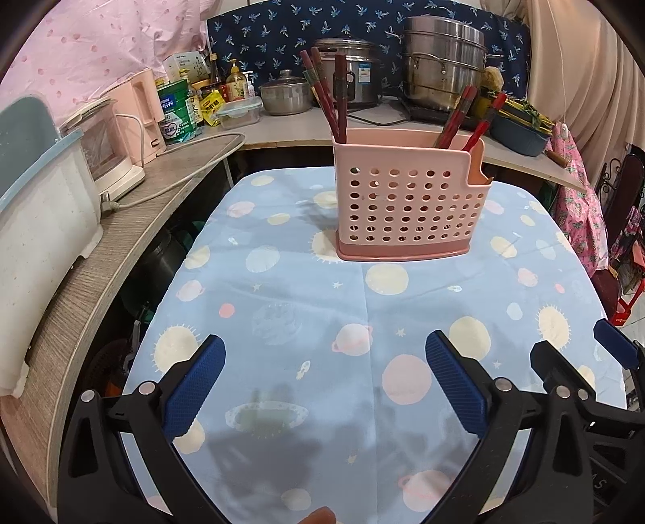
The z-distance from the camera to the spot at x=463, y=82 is 50 centimeters.
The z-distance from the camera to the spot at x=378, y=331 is 24 centimeters.
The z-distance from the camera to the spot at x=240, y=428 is 17 centimeters.
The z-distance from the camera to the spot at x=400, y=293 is 26 centimeters.
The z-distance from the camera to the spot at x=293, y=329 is 24 centimeters.
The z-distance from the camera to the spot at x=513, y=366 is 19 centimeters.
